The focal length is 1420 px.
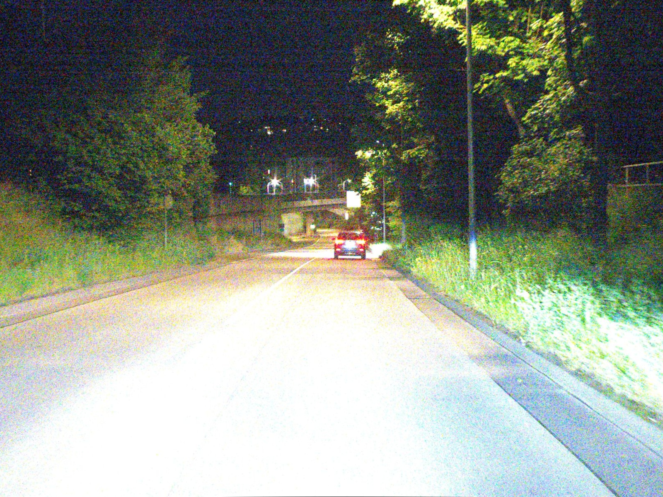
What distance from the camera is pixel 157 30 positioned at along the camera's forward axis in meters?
49.0

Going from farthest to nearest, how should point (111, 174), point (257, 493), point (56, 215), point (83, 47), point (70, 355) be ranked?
point (83, 47), point (111, 174), point (56, 215), point (70, 355), point (257, 493)

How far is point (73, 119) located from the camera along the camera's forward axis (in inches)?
1721

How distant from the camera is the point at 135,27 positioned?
49.1 metres

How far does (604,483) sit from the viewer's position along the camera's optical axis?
845 centimetres

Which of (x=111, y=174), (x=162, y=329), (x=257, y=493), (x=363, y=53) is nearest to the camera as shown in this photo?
(x=257, y=493)

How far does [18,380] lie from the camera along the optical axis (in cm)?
1379

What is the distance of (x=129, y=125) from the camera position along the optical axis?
44.4m

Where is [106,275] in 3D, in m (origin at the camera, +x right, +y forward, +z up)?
(-5.20, 32.81, -0.62)

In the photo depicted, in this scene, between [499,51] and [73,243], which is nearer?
[499,51]

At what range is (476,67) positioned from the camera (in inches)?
1430

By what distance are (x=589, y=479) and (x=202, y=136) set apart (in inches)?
1896

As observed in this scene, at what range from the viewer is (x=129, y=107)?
151ft

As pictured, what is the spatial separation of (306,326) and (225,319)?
68.8 inches

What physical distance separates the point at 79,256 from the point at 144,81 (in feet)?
53.4

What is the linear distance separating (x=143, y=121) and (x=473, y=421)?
35290 millimetres

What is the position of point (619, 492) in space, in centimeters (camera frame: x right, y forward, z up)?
(166, 818, -140)

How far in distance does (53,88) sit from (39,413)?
38.4 metres

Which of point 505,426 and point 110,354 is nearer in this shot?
point 505,426

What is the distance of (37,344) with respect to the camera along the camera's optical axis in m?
18.1

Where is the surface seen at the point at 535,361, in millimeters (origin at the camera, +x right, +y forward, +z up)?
(2250, 15678, -1243)

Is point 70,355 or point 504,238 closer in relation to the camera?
point 70,355

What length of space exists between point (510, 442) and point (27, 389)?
5068 mm
